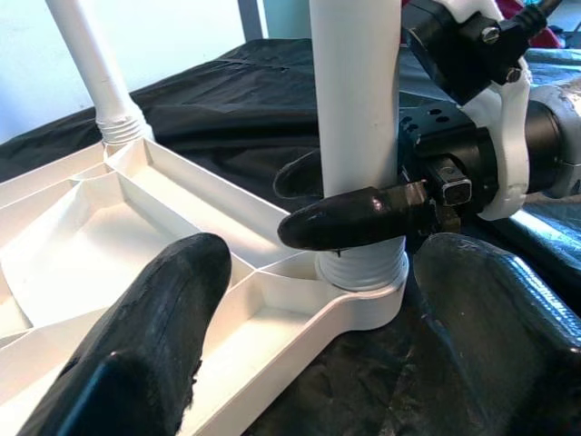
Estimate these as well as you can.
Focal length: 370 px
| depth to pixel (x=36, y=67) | 19.5 inches |
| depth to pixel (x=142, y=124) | 15.2 inches |
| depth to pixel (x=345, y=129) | 6.5 inches |
